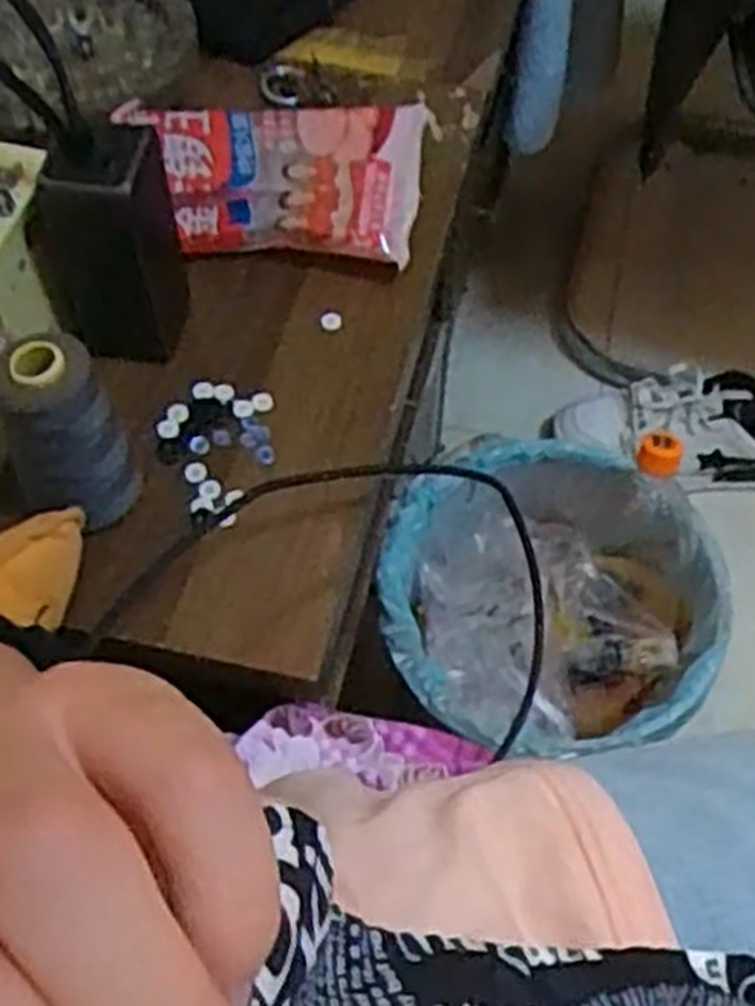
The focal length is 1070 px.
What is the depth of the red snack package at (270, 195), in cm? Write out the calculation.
Edge pixels: (112, 119), (429, 119)
True size ≈ 18.9 cm
Apparent size = 429 - 112 = 317 px
Depth = focal length · true size / apparent size = 1070 · 18.9 / 317 = 63.8 cm
